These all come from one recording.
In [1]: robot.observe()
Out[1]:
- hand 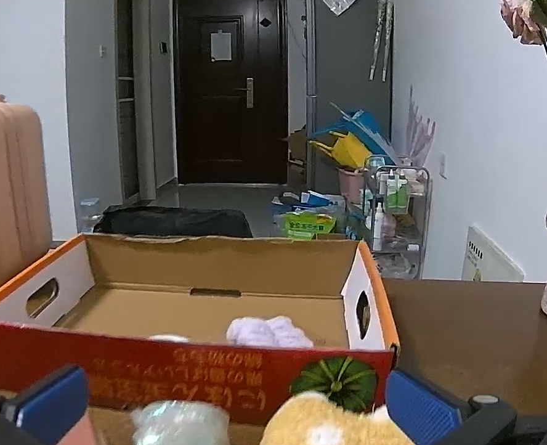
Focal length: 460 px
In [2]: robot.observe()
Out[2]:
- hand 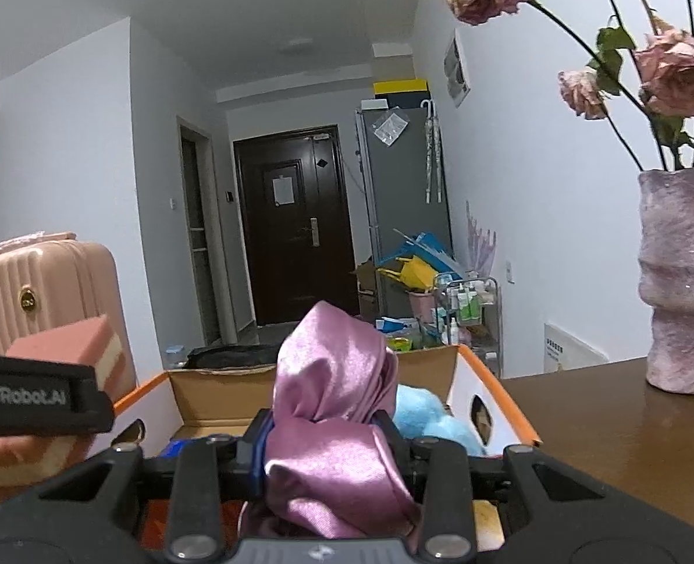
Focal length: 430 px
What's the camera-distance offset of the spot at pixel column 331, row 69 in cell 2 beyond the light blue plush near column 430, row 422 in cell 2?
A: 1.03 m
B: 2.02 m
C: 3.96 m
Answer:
C
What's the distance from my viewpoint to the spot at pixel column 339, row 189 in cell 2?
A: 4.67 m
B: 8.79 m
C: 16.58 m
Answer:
A
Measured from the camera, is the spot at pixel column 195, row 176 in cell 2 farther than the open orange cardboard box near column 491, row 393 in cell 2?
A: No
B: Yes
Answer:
B
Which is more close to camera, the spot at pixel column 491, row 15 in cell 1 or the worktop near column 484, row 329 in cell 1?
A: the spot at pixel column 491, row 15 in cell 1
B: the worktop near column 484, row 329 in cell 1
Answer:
B
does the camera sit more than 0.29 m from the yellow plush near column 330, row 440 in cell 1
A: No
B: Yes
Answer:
A
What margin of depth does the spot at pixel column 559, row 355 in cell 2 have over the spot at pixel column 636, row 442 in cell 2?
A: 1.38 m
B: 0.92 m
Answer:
B
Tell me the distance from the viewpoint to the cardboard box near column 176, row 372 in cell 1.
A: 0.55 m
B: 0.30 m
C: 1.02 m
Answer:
B
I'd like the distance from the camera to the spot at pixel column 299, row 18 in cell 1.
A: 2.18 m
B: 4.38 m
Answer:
B
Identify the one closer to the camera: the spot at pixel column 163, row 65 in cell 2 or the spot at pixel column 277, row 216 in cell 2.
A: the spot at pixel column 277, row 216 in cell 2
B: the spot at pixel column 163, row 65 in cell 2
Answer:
B
